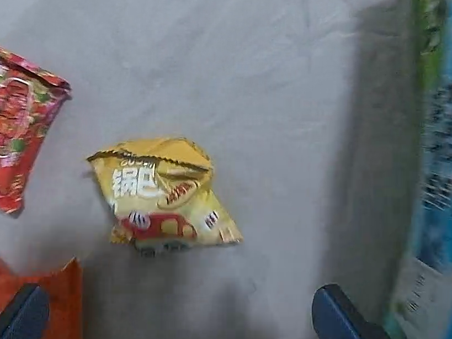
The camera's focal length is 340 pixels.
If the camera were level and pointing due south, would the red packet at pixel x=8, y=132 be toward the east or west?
East

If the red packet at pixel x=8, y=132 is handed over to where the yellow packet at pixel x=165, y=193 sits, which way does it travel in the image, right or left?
Right

